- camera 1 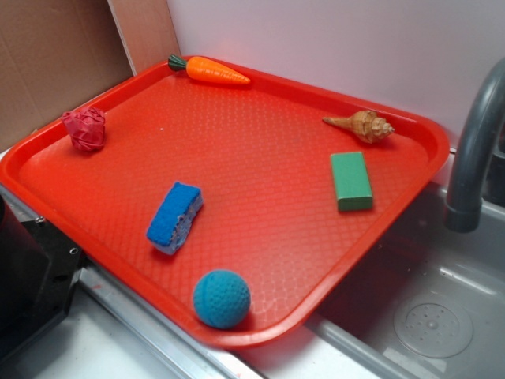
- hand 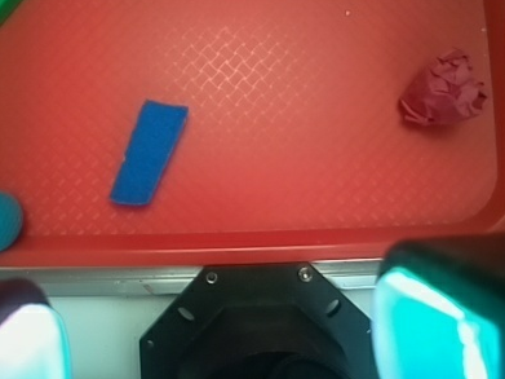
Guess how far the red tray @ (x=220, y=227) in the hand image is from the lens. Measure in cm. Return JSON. {"result_cm": 27.9}
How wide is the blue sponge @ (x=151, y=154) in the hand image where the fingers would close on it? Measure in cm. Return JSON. {"result_cm": 2.7}
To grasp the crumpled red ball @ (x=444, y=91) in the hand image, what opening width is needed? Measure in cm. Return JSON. {"result_cm": 5.0}
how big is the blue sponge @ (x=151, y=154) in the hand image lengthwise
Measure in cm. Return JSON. {"result_cm": 6.7}
